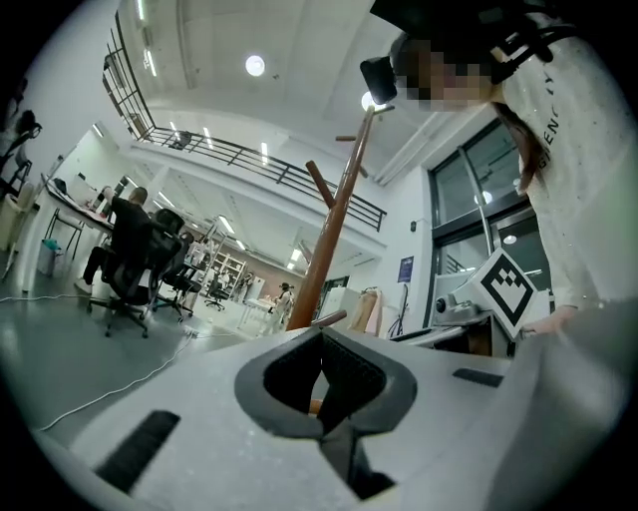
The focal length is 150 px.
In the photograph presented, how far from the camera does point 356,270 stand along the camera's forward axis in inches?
159.76

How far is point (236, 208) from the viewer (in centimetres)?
363.0

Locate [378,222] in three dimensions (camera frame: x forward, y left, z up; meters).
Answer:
(3.603, -1.478, 0.797)

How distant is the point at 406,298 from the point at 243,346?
2.003 metres

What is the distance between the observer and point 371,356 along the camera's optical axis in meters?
0.062

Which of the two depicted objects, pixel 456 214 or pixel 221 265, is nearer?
pixel 456 214

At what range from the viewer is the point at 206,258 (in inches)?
111.17

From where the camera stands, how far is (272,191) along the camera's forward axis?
2.882m

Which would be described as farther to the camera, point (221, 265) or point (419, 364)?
point (221, 265)

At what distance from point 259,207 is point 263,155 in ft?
4.708

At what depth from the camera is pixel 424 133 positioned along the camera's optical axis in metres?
2.490

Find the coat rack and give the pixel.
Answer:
(334, 230)

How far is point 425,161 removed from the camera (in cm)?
293.5

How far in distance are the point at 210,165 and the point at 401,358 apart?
4.082 meters

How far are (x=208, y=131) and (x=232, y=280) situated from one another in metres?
4.910

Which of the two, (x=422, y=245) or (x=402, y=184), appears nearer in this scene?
(x=422, y=245)

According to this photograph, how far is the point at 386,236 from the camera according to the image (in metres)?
3.413

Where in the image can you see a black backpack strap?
[351,461]

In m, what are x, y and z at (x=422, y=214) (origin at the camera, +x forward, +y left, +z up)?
(2.533, -1.982, 0.766)
